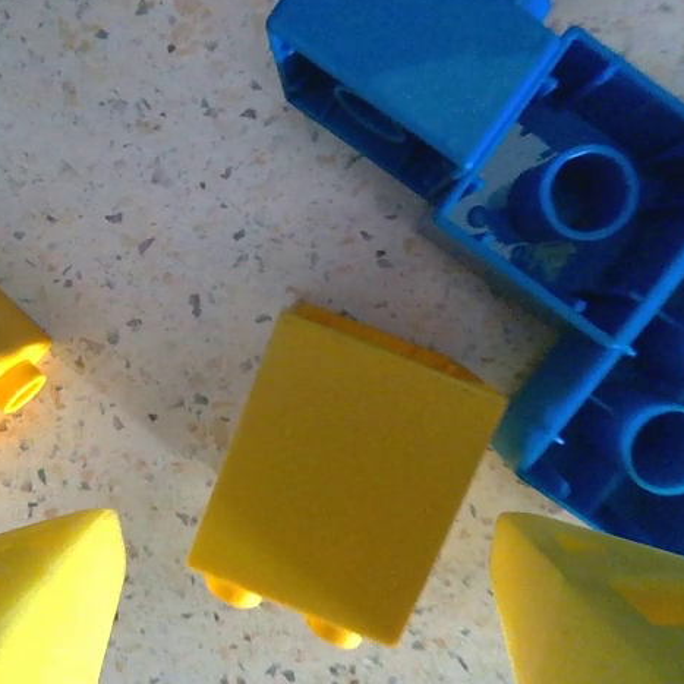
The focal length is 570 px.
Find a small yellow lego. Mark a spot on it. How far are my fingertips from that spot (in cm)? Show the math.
Where the fingertips would meet: pixel (304, 541), depth: about 9.3 cm
Small yellow lego: pixel (342, 472), depth: about 7.5 cm
Ahead = object depth - fingertip depth = 7.5 - 9.3 = -1.8 cm
Right of the fingertips: about 0.5 cm
Down from the fingertips: about -1.6 cm
Straight-line distance = sqrt(ahead^2 + right^2 + down^2) = sqrt((-1.8)^2 + 0.5^2 + (-1.6)^2) = 2.5 cm
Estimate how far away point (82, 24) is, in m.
0.102
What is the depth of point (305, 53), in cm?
7.1
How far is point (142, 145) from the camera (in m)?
0.103
